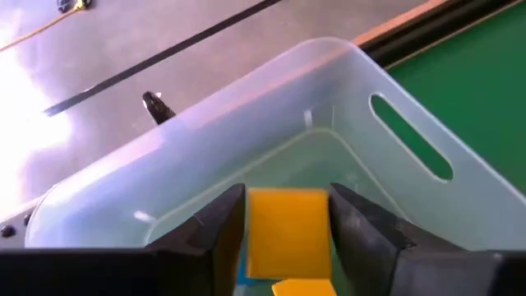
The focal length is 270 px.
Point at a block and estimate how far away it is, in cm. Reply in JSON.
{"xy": [286, 228], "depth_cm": 9.1}
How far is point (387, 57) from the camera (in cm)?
22.3
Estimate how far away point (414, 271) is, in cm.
5.4
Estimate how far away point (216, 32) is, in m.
1.232
